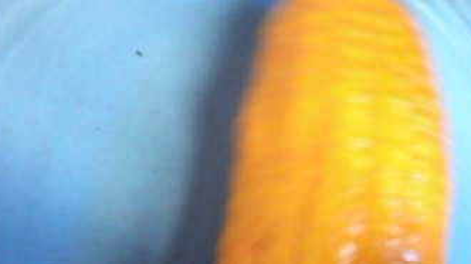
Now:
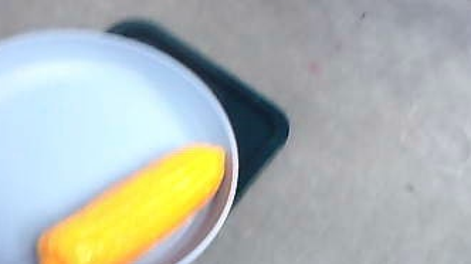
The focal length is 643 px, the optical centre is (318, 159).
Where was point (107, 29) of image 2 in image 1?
out of view
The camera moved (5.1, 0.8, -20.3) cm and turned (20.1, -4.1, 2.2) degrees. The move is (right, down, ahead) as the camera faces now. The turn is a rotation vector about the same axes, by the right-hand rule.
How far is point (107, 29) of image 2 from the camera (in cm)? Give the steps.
Same point in image 1: out of view, so can't triangulate
Depth: about 51.9 cm
